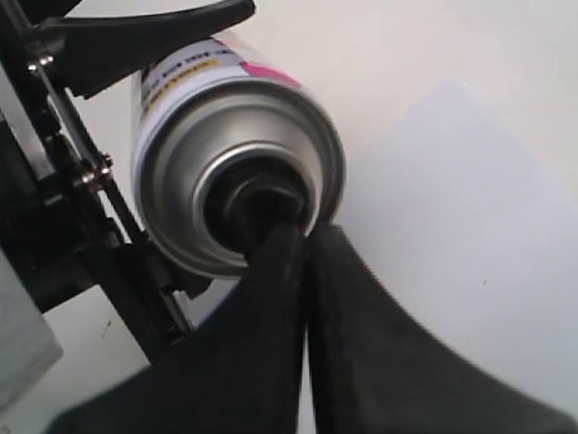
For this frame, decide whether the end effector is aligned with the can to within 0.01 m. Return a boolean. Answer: false
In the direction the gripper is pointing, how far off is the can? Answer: roughly 0.059 m
